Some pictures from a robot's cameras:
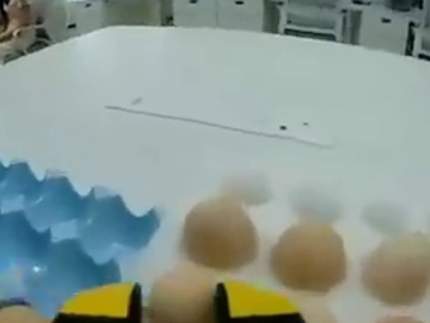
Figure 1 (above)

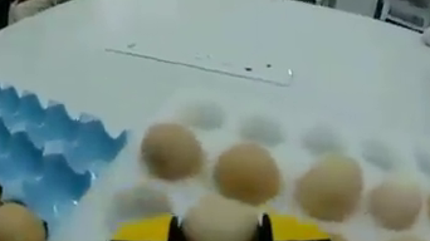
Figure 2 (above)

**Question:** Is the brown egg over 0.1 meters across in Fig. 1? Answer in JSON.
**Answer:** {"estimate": false}

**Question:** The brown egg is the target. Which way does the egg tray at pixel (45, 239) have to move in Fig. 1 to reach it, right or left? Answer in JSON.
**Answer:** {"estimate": "right"}

